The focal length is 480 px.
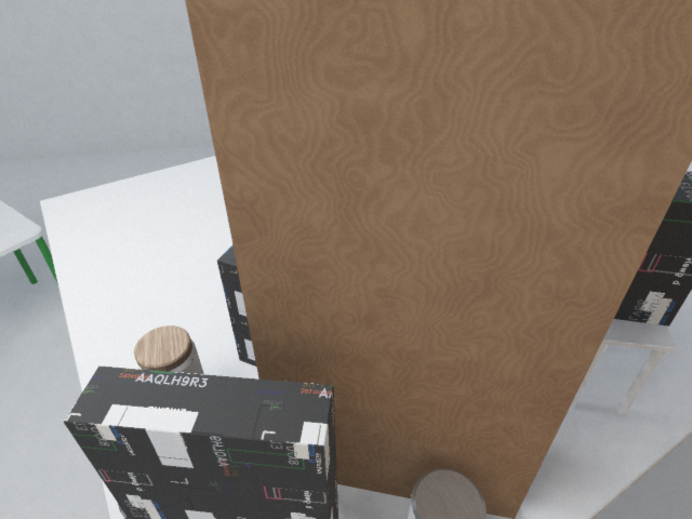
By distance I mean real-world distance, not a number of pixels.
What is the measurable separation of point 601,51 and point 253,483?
384mm

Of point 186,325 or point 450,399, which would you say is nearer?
point 450,399

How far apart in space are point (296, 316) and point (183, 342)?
25.9 centimetres

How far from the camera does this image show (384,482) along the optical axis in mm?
579

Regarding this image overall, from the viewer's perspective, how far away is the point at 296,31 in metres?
0.273

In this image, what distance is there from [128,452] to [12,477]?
1.568 m

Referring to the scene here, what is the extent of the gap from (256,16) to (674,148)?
0.248 metres

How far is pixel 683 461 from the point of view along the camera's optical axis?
1569 millimetres

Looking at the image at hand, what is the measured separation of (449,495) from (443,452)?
4.3 centimetres

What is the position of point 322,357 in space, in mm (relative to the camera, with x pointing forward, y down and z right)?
(452, 92, -22)

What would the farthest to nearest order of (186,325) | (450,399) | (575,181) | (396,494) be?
(186,325), (396,494), (450,399), (575,181)

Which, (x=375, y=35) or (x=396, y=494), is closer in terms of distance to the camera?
(x=375, y=35)

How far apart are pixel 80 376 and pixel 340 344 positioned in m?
0.512

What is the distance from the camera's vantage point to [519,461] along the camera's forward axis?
1.621 feet

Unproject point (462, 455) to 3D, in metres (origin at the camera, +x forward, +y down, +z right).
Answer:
(0.509, 0.208, 0.123)

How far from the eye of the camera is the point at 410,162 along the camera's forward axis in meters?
0.310

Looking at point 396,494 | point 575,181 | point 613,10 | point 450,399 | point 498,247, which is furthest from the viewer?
point 396,494

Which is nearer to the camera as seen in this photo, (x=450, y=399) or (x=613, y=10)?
(x=613, y=10)

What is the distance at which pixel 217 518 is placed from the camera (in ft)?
1.449

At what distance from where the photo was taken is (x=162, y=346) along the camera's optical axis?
609mm

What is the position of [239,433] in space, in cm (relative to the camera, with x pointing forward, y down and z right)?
(35.1, 12.7, -7.8)

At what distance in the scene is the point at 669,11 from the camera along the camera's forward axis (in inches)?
9.16

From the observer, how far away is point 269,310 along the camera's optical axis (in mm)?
426
